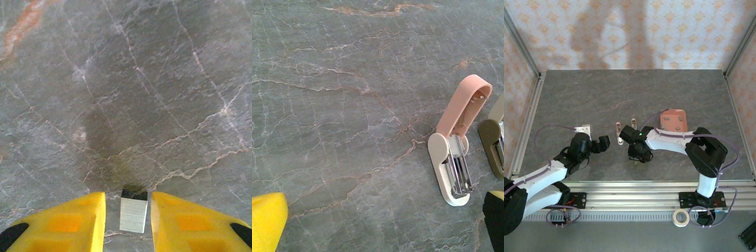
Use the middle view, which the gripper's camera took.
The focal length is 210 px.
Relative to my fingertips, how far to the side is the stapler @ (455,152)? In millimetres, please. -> Right by 63 millimeters.
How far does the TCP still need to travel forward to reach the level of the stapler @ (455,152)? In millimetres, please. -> 87 millimeters.
